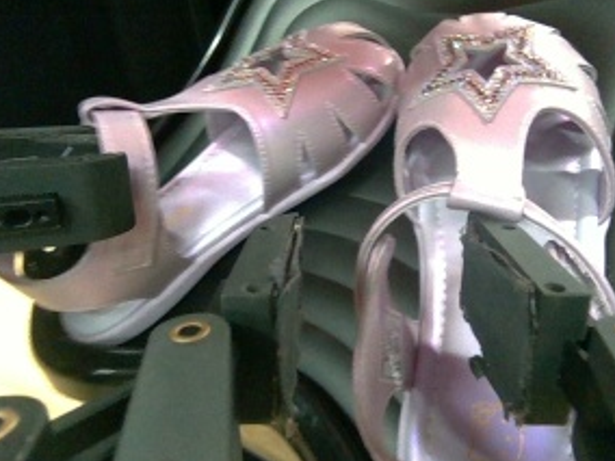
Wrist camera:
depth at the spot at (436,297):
12.9 centimeters
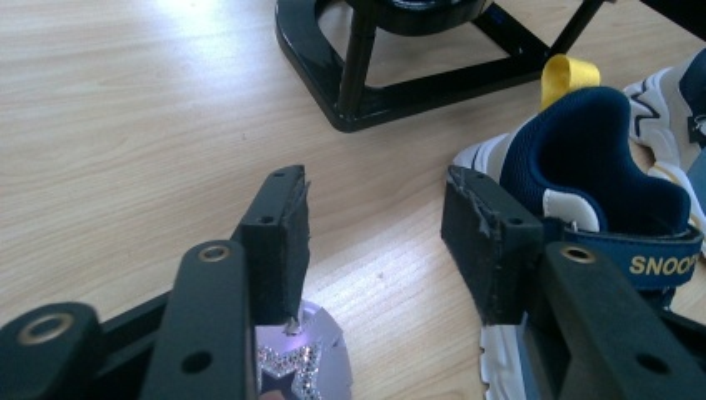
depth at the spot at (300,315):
16.0 centimeters
